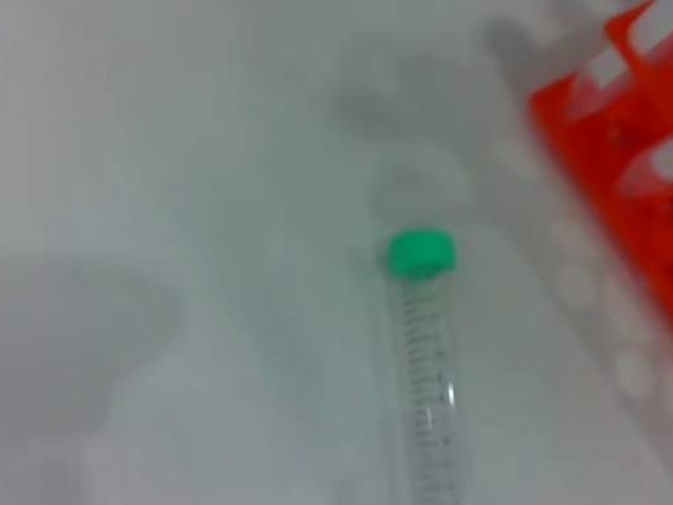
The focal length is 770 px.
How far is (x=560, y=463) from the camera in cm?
26.5

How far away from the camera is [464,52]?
1.021 ft

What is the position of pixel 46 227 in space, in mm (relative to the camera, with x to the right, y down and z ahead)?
(-86, -7, 234)

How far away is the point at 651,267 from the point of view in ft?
0.954

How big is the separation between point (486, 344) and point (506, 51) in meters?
0.125

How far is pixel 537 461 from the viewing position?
0.262 m

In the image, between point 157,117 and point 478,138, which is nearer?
point 157,117

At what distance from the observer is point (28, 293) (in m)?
0.227

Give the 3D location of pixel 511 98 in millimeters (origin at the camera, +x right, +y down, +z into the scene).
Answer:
(70, -61, 312)

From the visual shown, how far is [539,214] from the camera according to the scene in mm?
297

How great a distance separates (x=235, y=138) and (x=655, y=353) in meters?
0.175

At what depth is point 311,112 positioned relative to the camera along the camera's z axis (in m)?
0.279

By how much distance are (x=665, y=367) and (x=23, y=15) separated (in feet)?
0.843

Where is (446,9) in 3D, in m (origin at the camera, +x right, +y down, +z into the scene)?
(0.044, -0.098, 0.315)

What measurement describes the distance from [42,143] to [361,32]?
0.408 feet

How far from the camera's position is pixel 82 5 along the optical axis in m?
0.263

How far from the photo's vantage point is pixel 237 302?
0.807 feet

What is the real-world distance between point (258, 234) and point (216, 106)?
0.048m

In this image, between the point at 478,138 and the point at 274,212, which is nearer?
the point at 274,212

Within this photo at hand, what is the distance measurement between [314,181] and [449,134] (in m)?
0.061
